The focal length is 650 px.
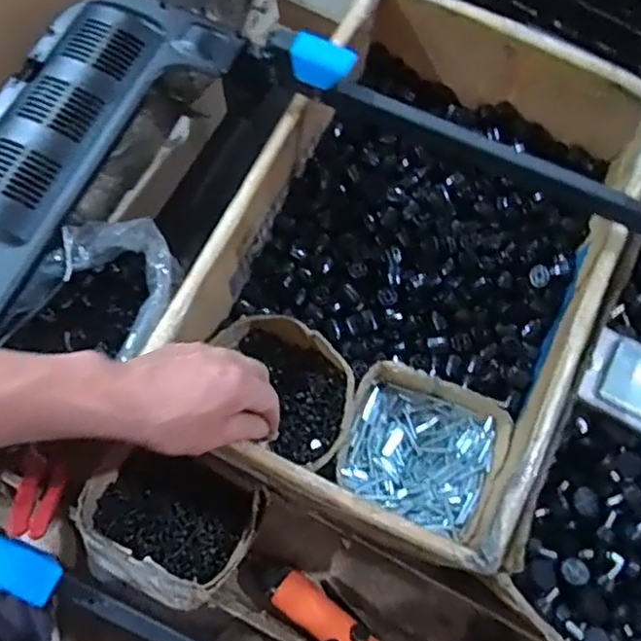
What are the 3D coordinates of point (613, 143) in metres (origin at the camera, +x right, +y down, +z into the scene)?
(0.338, -0.204, 0.752)

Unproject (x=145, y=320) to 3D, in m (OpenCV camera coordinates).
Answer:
(-0.158, 0.000, 0.592)

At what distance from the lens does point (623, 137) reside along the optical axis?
2.425 feet

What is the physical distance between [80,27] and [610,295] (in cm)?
55.4

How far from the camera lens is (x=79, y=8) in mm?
626

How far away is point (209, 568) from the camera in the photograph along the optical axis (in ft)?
2.180

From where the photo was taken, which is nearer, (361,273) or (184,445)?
(184,445)

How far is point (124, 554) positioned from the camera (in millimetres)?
622

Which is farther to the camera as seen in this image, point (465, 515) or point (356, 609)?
point (356, 609)

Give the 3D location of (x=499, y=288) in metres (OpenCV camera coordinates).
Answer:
(0.199, -0.036, 0.725)

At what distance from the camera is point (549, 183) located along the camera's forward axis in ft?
1.974

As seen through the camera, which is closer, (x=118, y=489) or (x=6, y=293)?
(x=6, y=293)

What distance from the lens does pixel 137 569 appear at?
2.024ft

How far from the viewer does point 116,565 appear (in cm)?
62.2

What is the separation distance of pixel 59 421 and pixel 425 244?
451mm

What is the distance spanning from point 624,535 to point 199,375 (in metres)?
0.463

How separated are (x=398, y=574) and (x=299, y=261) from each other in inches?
14.50

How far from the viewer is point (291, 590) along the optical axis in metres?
0.689

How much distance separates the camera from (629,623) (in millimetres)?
632

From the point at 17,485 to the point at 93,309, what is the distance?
236mm

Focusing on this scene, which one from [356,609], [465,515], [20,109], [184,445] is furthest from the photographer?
[356,609]

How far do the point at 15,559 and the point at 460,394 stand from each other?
0.424m

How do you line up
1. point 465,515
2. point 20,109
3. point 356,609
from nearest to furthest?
point 20,109 → point 465,515 → point 356,609
